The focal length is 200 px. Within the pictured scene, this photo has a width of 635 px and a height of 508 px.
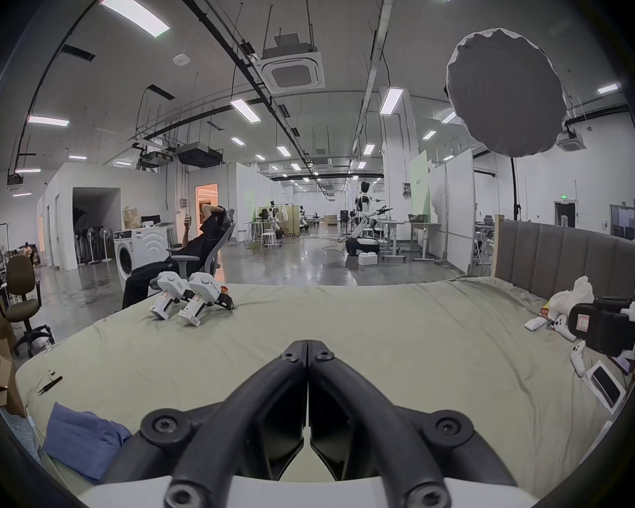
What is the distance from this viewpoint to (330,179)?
715.5 centimetres

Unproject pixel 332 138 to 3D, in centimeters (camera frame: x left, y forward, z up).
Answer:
(-62.3, 706.3, 443.5)

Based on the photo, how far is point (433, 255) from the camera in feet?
12.369

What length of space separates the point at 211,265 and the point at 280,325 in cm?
128.7

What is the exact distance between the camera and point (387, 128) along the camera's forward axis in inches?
209.13

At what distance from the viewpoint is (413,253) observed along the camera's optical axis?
4183 mm

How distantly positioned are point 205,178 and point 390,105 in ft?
20.701

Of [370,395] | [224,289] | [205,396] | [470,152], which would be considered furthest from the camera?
[470,152]

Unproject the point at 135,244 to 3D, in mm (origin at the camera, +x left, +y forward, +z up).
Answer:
(2014, 1661, 103)

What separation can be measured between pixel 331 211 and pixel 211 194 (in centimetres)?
444.0

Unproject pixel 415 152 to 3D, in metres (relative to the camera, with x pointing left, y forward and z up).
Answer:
(-2.990, 5.254, 3.041)

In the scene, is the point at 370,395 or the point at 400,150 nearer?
the point at 370,395

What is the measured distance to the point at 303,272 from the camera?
3241 mm

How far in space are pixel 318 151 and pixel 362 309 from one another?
8.243m

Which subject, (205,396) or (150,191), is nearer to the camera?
(205,396)

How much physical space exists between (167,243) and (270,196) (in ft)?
17.927

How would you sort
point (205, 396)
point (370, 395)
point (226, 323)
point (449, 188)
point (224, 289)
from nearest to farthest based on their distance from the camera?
point (370, 395)
point (205, 396)
point (226, 323)
point (224, 289)
point (449, 188)

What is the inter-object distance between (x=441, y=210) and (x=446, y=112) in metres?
4.820

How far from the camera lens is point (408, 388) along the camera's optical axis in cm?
34.8

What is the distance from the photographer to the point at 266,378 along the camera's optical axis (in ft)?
0.230

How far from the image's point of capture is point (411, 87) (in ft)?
14.196

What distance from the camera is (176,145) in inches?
211.67

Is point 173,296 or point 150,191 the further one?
point 150,191
